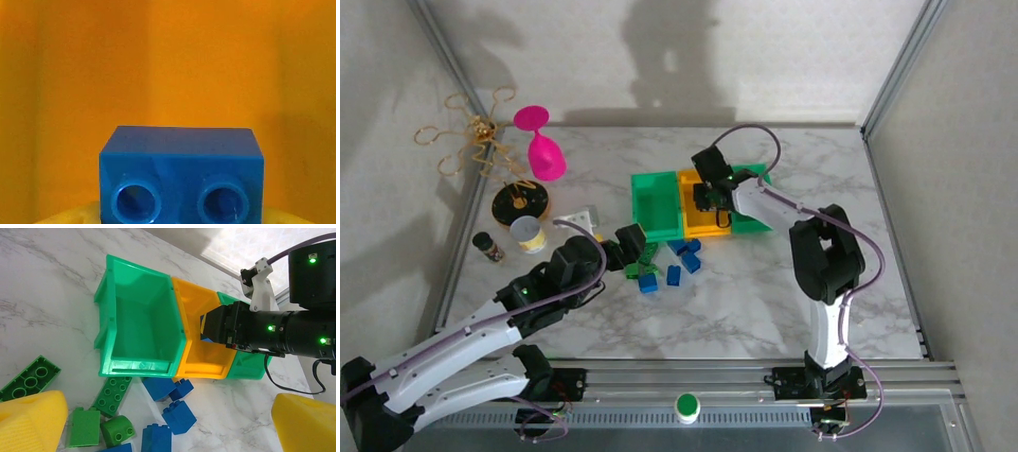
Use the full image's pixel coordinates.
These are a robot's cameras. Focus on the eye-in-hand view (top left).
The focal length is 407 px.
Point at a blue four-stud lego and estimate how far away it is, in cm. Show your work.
Location: (179, 218)
Endpoints: (101, 221), (261, 221)
Size in pixels = 261 - 101 = 160 px
Physical size ≈ 3.0 cm
Depth = focal length * physical size / size in pixels = 407 * 3.0 / 160 = 7.6 cm
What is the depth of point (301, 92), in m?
0.134
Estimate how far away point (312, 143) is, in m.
0.122
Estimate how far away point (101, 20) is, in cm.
16.7
